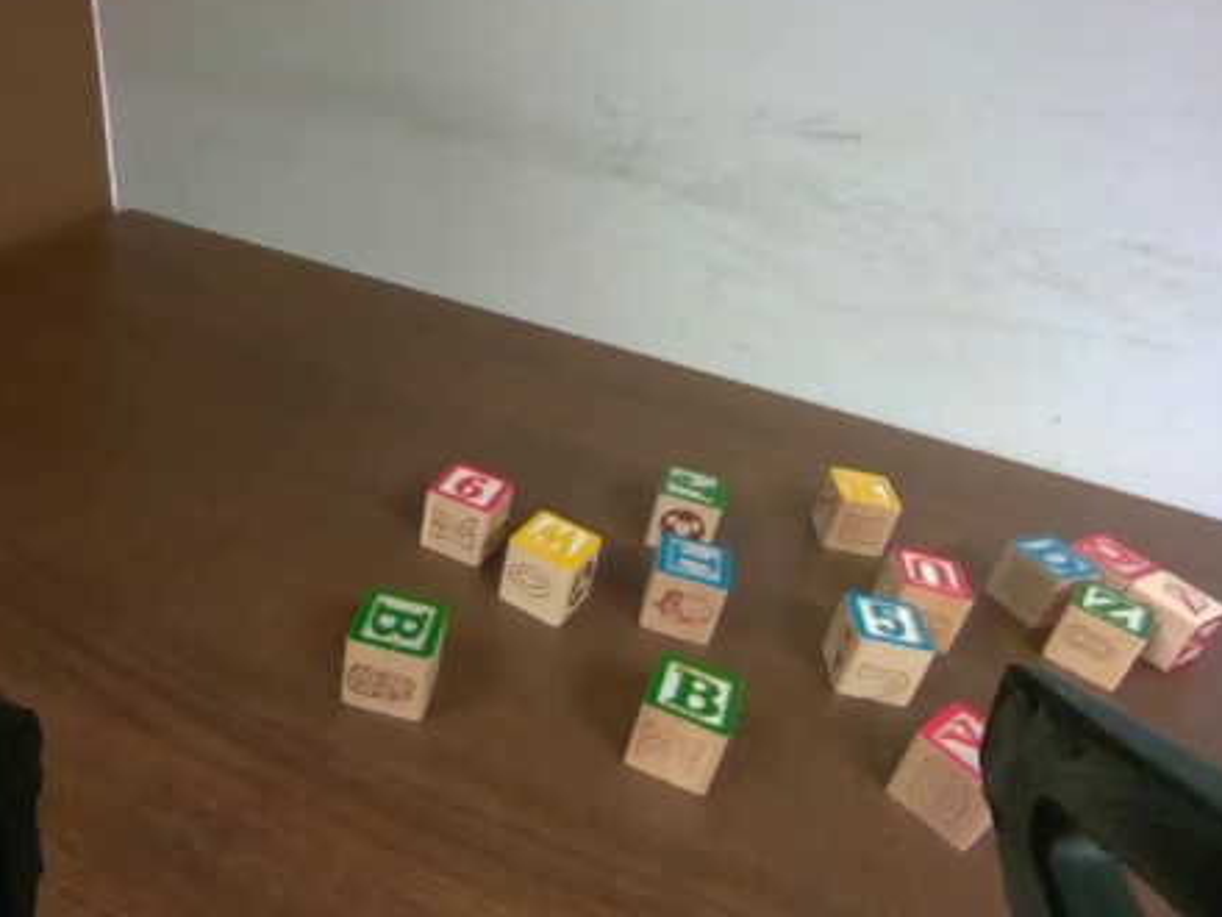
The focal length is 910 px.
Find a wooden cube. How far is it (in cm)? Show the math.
Position in the image: (881, 640)
Endpoints: (868, 696), (889, 601)
Size in pixels = √((889 - 868)² + (696 - 601)²) = 97 px
Physical size ≈ 3.9 cm
Distance = focal length × physical size / size in pixels = 910 × 3.9 / 97 = 36.6 cm
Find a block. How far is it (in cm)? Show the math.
Position in the image: (690, 709)
Endpoints: (663, 780), (707, 669)
Size in pixels = √((707 - 663)² + (780 - 669)²) = 119 px
Physical size ≈ 4.1 cm
Distance = focal length × physical size / size in pixels = 910 × 4.1 / 119 = 31.4 cm
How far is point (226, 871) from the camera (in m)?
0.26
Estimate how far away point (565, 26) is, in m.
0.56
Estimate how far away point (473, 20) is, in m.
0.58
